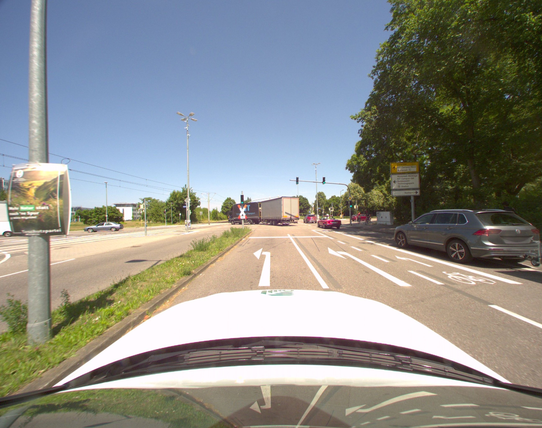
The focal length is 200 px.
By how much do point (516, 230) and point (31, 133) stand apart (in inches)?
375

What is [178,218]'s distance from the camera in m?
52.3

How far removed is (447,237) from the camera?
6594mm

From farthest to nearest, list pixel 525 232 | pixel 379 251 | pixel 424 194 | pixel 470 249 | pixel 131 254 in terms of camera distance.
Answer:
pixel 424 194
pixel 131 254
pixel 379 251
pixel 470 249
pixel 525 232

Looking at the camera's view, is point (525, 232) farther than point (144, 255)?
No

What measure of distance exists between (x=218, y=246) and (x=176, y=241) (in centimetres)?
584

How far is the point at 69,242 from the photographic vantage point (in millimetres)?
16435

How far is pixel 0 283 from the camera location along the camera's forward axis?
16.4 ft

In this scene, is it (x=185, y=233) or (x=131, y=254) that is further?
(x=185, y=233)

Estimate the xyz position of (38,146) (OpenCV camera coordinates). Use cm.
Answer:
(-285, -79, 244)

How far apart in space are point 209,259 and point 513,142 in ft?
48.1

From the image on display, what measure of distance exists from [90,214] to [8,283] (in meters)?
59.5

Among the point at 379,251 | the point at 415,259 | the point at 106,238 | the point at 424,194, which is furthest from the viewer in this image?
the point at 106,238

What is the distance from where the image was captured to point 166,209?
168ft

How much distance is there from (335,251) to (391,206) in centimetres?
1624

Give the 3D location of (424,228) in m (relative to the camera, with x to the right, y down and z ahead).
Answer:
(5.57, 0.58, 7.56)

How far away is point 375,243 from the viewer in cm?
1012

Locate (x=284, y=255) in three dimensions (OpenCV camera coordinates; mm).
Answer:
(360, 1548, 7523)

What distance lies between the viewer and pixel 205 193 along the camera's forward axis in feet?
154

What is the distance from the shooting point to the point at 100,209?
50348mm

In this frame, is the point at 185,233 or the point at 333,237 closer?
the point at 333,237

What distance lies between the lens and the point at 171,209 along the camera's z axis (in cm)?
5158

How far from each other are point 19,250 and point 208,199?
34696 millimetres
